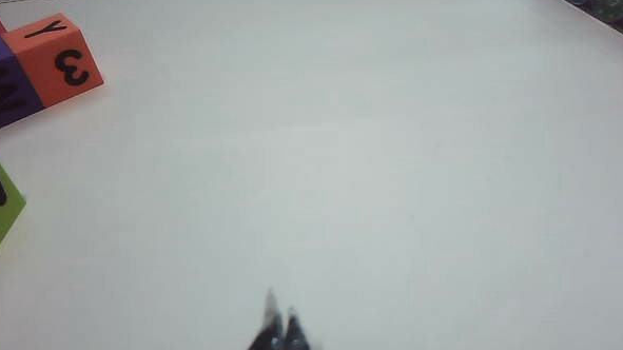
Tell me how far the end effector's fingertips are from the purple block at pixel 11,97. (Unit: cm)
Distance is 36.3cm.
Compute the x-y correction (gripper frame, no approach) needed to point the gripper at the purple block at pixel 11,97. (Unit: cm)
It's 23.8cm left and 8.4cm down in the gripper's frame.
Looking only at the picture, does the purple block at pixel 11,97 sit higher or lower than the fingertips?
In the picture, the purple block at pixel 11,97 appears higher than the fingertips.
